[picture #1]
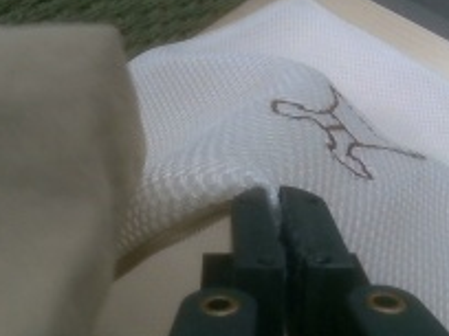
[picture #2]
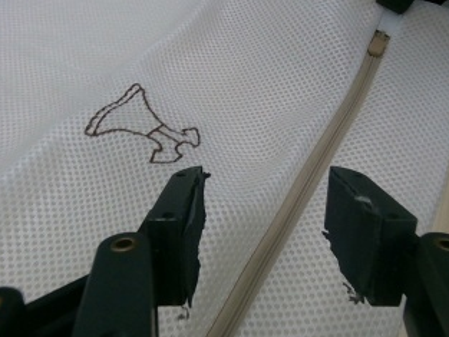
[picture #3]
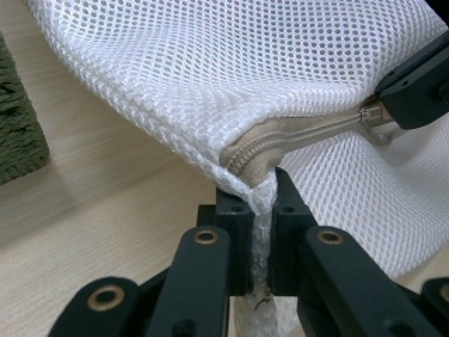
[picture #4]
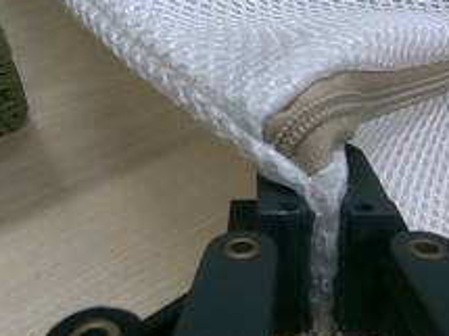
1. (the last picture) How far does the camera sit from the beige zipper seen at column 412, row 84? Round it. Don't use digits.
sixteen centimetres
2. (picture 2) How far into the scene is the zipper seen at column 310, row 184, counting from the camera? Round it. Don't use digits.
twenty centimetres
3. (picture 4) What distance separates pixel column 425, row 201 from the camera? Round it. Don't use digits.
sixteen centimetres
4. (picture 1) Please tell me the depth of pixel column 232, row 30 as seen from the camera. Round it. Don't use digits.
forty-two centimetres
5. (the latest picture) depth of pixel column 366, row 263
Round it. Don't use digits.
eight centimetres
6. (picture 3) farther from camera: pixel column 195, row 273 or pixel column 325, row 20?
pixel column 325, row 20
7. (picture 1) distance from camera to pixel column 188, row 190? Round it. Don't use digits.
thirteen centimetres
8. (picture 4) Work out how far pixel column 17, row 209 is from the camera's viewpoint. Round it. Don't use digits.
seventeen centimetres
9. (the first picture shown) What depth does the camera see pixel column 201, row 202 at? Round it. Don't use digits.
thirteen centimetres
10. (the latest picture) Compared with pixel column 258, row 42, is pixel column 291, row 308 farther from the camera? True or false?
false
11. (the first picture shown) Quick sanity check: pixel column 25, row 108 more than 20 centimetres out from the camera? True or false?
false
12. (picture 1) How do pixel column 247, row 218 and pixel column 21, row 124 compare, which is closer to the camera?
pixel column 247, row 218
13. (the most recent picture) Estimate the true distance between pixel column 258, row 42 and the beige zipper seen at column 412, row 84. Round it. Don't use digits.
seven centimetres
